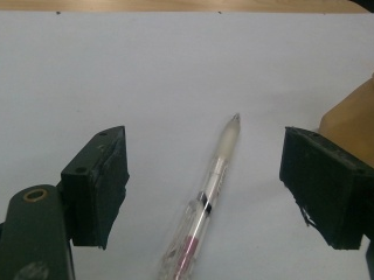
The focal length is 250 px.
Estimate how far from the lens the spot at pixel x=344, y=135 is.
0.186 m
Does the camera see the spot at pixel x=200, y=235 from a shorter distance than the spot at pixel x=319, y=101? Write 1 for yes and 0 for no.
1
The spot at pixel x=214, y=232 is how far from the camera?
0.148 m
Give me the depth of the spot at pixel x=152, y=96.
0.212 m
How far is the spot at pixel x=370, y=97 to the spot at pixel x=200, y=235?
0.146 m
